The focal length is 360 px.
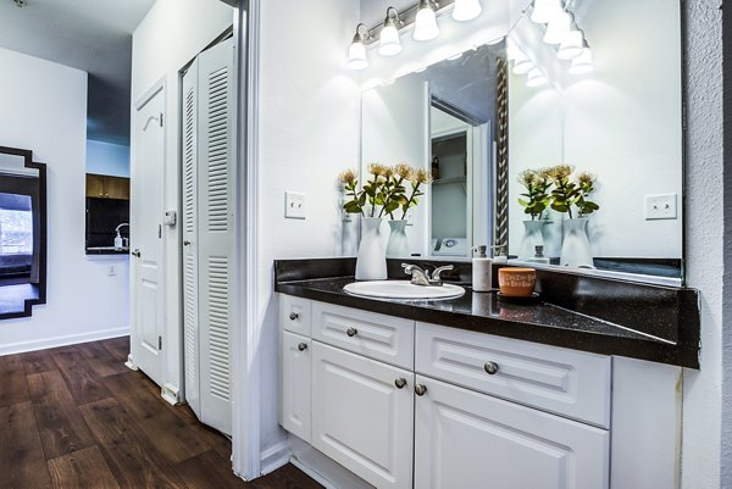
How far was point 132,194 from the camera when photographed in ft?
8.92

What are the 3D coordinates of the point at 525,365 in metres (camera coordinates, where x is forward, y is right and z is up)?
(0.81, 0.35, -0.27)

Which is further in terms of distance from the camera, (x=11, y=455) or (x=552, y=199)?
(x=11, y=455)

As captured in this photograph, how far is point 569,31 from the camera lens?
1.11 metres

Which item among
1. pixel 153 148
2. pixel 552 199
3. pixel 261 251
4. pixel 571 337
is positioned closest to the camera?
pixel 571 337

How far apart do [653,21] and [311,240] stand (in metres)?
1.33

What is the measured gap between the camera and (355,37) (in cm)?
178

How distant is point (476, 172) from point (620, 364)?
1004 mm

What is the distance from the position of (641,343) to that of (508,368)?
27cm

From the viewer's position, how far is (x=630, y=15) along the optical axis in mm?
852

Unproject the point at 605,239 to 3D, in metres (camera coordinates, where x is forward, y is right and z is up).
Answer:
(0.94, 0.63, 0.01)

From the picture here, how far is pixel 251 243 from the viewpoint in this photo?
1.45 meters

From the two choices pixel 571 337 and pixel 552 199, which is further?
pixel 552 199

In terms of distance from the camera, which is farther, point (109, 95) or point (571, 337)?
point (109, 95)

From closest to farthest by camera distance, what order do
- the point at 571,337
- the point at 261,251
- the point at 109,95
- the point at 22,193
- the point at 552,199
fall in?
the point at 571,337, the point at 552,199, the point at 261,251, the point at 22,193, the point at 109,95

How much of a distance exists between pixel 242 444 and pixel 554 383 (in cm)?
124

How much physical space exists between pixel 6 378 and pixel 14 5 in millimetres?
2485

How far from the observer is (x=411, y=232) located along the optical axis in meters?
1.79

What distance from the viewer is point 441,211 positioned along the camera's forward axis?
168 centimetres

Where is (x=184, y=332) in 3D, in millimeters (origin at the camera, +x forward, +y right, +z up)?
(2047, -1023, -496)

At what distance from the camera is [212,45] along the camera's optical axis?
1.85m

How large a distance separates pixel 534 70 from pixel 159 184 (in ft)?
7.14

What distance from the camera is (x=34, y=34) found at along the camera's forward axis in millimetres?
2725
